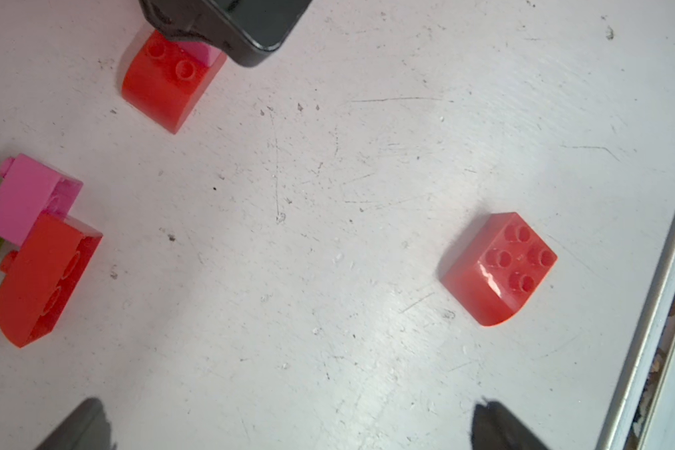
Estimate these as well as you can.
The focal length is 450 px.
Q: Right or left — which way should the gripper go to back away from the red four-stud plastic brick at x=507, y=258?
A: left
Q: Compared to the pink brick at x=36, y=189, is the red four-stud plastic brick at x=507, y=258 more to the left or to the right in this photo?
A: right
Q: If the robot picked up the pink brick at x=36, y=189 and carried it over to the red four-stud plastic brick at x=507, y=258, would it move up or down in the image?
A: down
